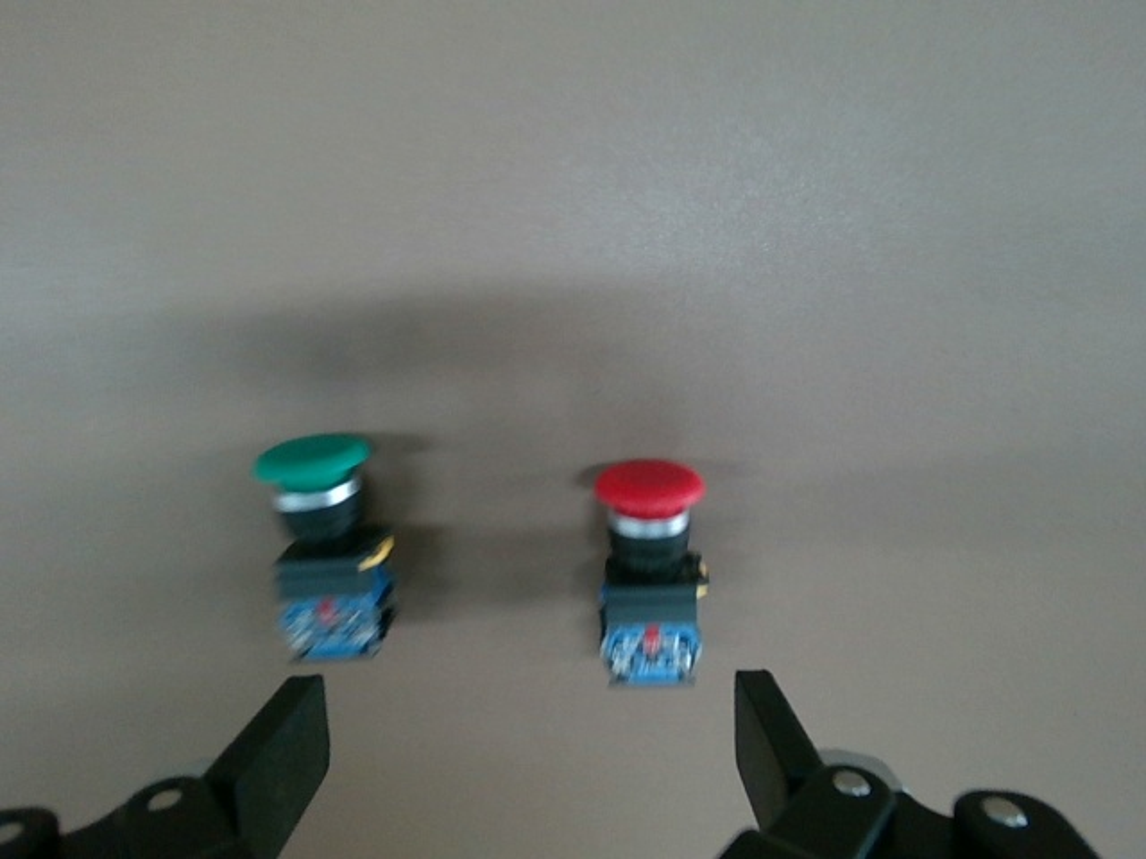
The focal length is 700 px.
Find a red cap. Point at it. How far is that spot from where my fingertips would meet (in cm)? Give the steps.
Where the fingertips would meet: pixel (531, 684), depth ≈ 16.4 cm
Red cap: pixel (638, 487), depth ≈ 25.0 cm
Ahead = object depth − fingertip depth = 25.0 − 16.4 = 8.6 cm
Right of the fingertips ≈ 3.3 cm
Down from the fingertips ≈ -4.0 cm
Distance = √(ahead² + right² + down²) = √(8.6² + 3.3² + (-4.0)²) = 10.0 cm
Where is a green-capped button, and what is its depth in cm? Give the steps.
Pixel: (312, 464)
Edge pixels: (253, 469), (365, 459)
Size in pixels = √((365 − 253)² + (469 − 459)²) = 112 px
True size ≈ 3.8 cm
Depth = focal length × true size / size in pixels = 700 × 3.8 / 112 = 23.8 cm
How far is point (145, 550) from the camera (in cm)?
27.9
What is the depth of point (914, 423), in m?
0.26
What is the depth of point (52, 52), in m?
0.24
